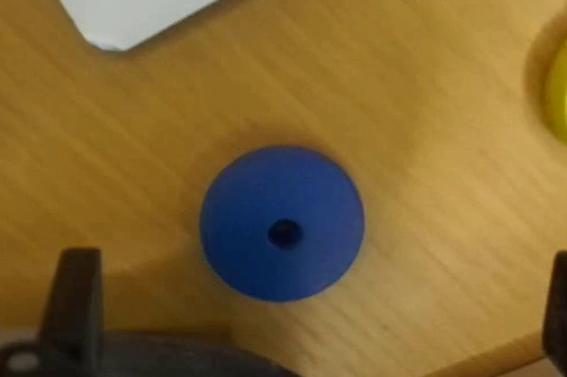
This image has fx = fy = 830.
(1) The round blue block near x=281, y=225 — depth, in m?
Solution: 0.197 meters
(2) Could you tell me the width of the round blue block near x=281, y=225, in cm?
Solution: 3.8 centimeters
